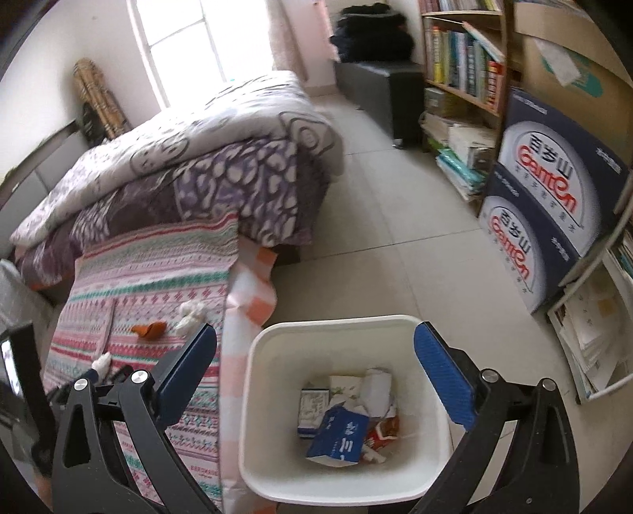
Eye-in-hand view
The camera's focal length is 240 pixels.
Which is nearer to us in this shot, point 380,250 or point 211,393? point 211,393
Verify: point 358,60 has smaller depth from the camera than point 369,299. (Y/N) N.
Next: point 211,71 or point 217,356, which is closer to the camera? point 217,356
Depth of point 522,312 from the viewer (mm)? 475
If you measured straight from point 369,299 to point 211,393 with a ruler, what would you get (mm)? 443
